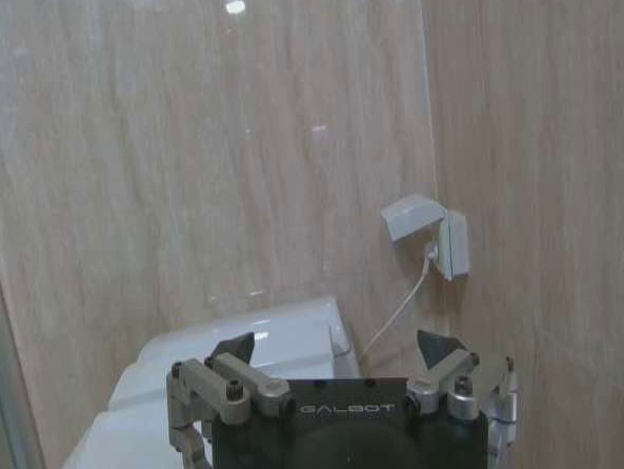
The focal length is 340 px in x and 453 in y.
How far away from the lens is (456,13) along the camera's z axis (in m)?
0.612

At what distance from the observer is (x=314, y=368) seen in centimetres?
50.9

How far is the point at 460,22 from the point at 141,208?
2.298ft

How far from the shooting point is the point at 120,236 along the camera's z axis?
77.1 cm

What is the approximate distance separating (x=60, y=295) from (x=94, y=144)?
0.268 metres

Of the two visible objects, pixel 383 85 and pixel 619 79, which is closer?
pixel 619 79

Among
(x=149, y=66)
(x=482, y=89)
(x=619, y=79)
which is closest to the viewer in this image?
(x=619, y=79)

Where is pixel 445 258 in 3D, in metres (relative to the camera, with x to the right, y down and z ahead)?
(0.258, 0.035, 0.647)

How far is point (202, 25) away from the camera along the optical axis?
0.741m

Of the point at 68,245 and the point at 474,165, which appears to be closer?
the point at 474,165

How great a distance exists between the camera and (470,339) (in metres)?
0.672

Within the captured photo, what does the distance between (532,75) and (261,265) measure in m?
0.571

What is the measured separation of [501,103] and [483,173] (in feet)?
0.310

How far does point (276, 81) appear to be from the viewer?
77.1 cm

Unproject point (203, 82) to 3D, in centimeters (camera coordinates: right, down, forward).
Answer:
(-23.4, -24.7, 74.7)

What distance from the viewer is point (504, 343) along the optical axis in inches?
21.56

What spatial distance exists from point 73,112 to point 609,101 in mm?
909

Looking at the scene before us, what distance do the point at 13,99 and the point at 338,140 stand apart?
27.22 inches

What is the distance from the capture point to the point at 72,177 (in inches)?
29.54

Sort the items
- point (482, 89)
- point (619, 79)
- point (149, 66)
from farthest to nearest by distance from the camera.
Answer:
point (149, 66) → point (482, 89) → point (619, 79)

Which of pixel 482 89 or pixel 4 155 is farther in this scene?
pixel 4 155

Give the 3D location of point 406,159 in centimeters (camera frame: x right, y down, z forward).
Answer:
(21.5, -12.7, 76.3)

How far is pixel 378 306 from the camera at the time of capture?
0.783 meters
